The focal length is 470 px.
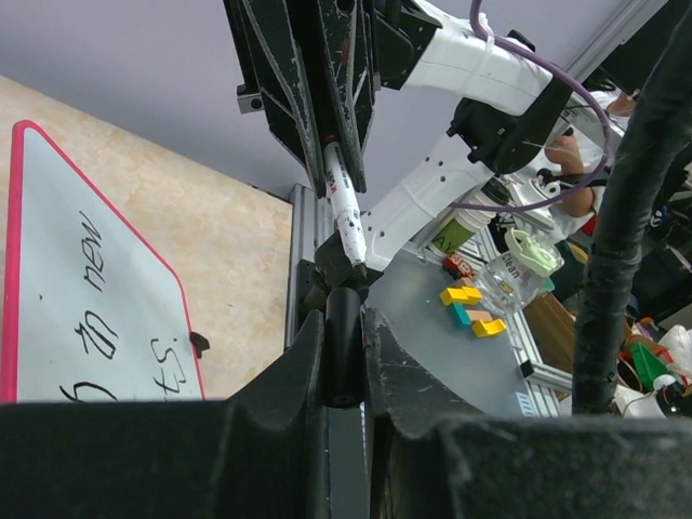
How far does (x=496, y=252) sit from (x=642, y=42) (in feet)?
1.94

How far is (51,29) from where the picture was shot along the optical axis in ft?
2.31

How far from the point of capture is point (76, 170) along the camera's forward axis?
40.9cm

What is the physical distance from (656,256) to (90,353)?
481.9 centimetres

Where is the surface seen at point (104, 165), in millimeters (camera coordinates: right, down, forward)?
(-357, -138, 687)

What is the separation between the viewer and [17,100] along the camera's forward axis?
678 mm

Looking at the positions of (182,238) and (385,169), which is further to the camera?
(385,169)

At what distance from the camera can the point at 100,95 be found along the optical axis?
0.78 metres

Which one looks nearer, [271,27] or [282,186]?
[271,27]

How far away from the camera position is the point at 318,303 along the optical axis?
683 millimetres

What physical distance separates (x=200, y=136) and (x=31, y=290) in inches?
24.33

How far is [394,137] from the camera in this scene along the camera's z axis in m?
0.87

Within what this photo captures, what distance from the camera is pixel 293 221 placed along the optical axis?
85.5 centimetres

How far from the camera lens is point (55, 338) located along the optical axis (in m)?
0.29

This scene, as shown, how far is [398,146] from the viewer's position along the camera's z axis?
34.95 inches

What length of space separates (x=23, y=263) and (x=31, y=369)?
6.8cm

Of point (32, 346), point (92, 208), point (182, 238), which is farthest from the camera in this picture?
point (182, 238)

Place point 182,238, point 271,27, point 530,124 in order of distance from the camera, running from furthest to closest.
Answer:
point 182,238
point 530,124
point 271,27

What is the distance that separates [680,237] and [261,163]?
4.84 meters

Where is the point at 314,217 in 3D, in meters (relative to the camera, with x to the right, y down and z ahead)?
(-0.061, -0.079, 0.894)

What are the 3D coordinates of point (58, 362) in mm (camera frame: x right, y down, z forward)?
(-175, 63, 283)

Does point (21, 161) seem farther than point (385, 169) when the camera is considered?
No

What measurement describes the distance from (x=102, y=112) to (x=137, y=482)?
908 mm
